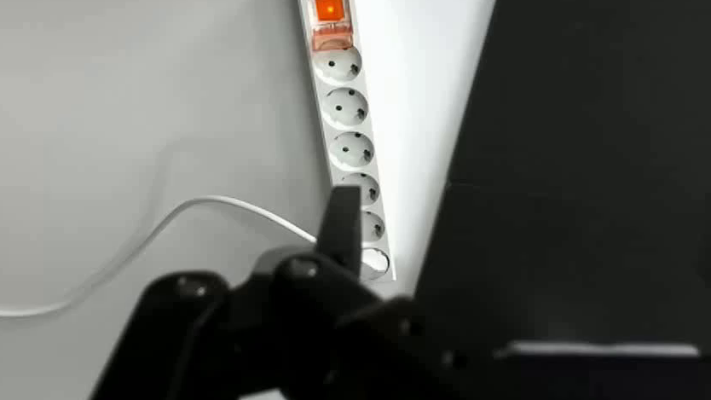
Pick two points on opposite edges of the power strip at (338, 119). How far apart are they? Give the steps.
True size ≈ 4.6 cm
Edges: (319, 123), (370, 115)
Size in pixels = √((370 - 319)² + (123 - 115)²) = 52 px
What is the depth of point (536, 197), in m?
0.66
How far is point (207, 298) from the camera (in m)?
0.10
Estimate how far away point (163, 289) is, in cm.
10.7
